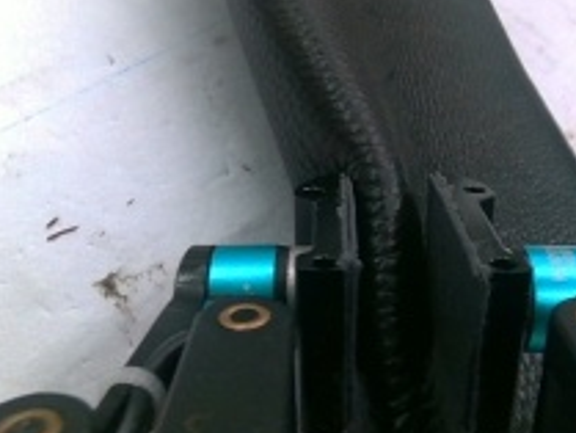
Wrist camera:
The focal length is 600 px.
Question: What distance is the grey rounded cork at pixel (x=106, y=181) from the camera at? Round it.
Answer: Grey rounded cork not found.

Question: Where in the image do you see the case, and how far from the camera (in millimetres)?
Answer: (x=400, y=42), 164 millimeters

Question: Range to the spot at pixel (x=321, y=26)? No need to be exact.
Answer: About 122 millimeters.

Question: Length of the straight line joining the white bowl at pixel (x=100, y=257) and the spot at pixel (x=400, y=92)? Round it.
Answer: Not in this picture.

